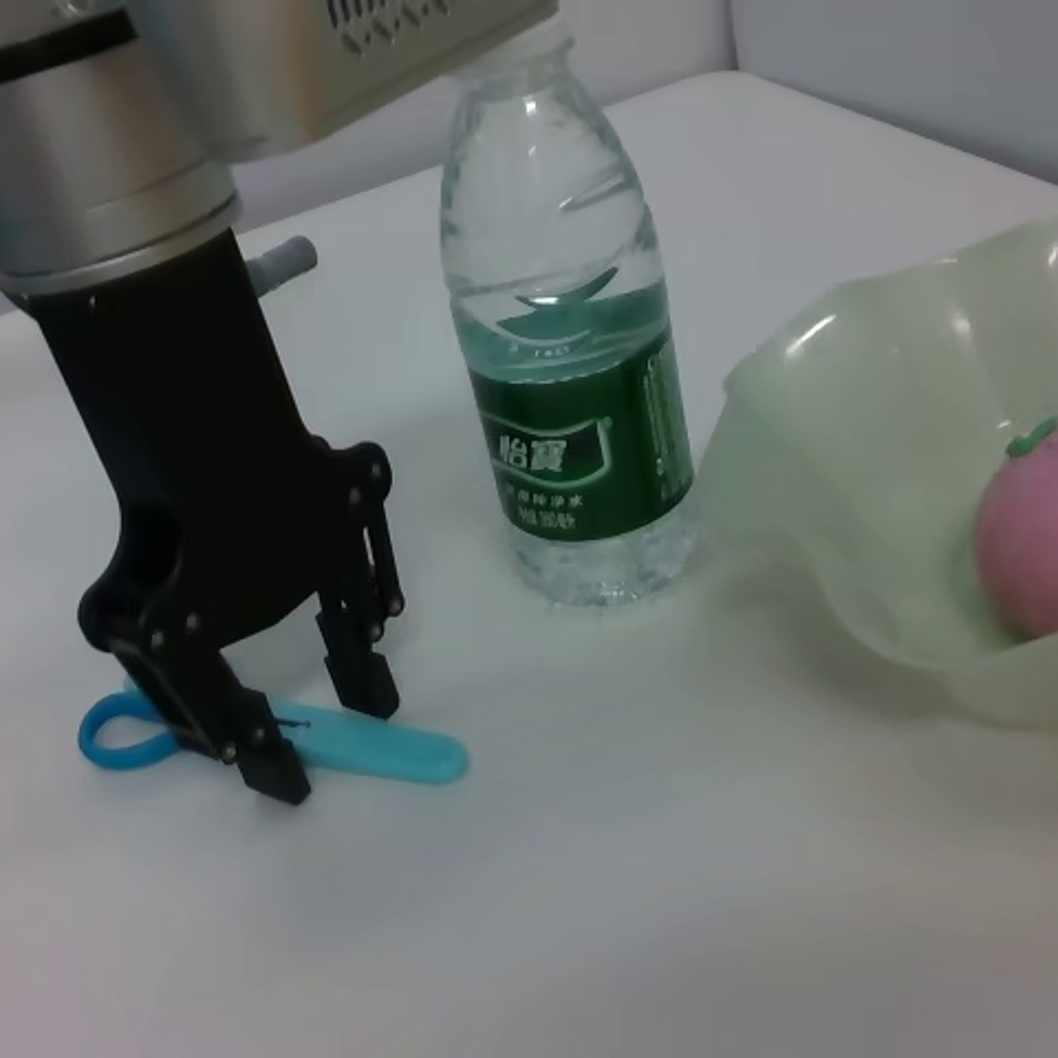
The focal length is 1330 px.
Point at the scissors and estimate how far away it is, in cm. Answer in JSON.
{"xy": [333, 739], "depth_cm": 36.8}
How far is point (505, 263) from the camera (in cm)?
34.5
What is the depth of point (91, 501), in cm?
52.5
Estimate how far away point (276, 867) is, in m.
0.344
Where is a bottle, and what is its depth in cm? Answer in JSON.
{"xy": [554, 276], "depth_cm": 34.4}
